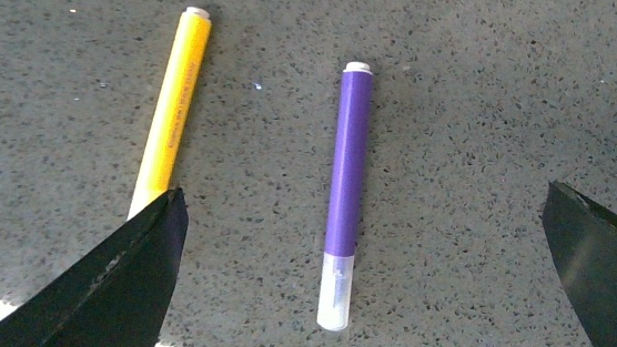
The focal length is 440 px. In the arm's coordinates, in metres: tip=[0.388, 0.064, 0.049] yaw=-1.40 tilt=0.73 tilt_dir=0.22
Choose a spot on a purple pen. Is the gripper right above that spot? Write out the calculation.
Purple pen: at (350, 170)
Where the gripper would land: (340, 203)
Error right in the picture ≈ 0.005 m
Error up in the picture ≈ 0.016 m
Picture right, in the arm's axes = (cos(yaw), sin(yaw)) = (cos(-1.40), sin(-1.40)) = (0.170, -0.985)
Picture up, in the arm's axes = (-sin(yaw), cos(yaw)) = (0.985, 0.170)
Move = error right × picture right + error up × picture up = 0.005 × (0.170, -0.985) + 0.016 × (0.985, 0.170) = (0.017, -0.002) m
New position = tip + move = (0.388, 0.064) + (0.017, -0.002) = (0.405, 0.062) m
Distance to move = √(0.017² + (-0.002)²) = 0.017 m
Lined up (within 0.02 m)? 0.017 < 0.02, so yes
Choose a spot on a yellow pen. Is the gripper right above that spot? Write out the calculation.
Yellow pen: at (174, 104)
Where the gripper would land: (340, 203)
Error right in the picture ≈ -0.085 m
Error up in the picture ≈ 0.048 m
Picture right, in the arm's axes = (cos(yaw), sin(yaw)) = (cos(-1.40), sin(-1.40)) = (0.170, -0.985)
Picture up, in the arm's axes = (-sin(yaw), cos(yaw)) = (0.985, 0.170)
Move = error right × picture right + error up × picture up = -0.085 × (0.170, -0.985) + 0.048 × (0.985, 0.170) = (0.033, 0.092) m
New position = tip + move = (0.388, 0.064) + (0.033, 0.092) = (0.421, 0.156) m
Distance to move = √(0.033² + 0.092²) = 0.098 m
Lined up (within 0.02 m)? 0.098 ≥ 0.02, so no
